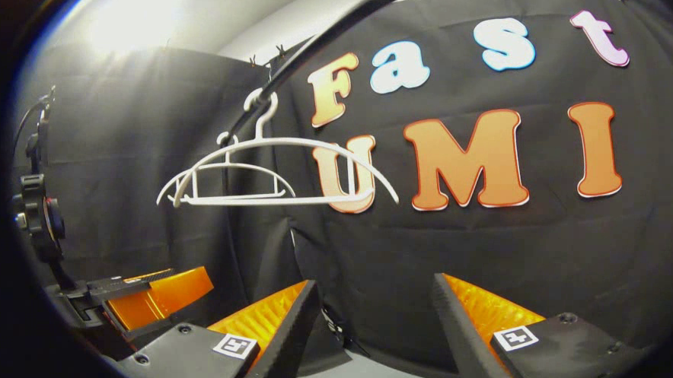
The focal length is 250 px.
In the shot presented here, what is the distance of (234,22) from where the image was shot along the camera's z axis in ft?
5.806

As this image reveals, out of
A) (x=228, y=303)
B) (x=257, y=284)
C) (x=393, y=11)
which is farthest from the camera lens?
(x=257, y=284)

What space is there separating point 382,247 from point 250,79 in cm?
122.2

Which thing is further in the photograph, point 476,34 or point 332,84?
point 332,84

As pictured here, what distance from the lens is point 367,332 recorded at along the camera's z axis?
40.35 inches

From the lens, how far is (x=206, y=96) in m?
1.034

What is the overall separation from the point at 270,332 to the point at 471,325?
0.306 feet

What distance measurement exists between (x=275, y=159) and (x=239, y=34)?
2022 millimetres

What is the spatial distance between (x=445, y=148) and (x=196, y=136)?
3.497 feet

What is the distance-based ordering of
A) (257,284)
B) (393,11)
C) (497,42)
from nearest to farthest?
(497,42), (393,11), (257,284)

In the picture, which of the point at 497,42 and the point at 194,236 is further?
the point at 194,236

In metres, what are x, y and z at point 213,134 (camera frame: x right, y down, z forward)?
(-0.609, -0.290, 1.056)

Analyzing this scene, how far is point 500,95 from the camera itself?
22.11 inches

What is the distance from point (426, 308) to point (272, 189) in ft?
3.165

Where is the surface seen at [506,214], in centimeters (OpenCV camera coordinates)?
(51.3, 9.8, 60.8)

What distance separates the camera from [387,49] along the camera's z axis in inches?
31.49

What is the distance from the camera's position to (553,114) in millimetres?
464

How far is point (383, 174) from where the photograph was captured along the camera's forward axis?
874mm

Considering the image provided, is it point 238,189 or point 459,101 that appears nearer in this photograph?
point 459,101

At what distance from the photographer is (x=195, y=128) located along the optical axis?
3.255 ft

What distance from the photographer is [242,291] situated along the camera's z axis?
3.326 feet

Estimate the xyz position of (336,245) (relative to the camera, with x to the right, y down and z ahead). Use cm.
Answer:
(-0.6, 29.7, 110.8)

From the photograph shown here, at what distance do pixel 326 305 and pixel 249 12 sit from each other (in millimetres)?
2826
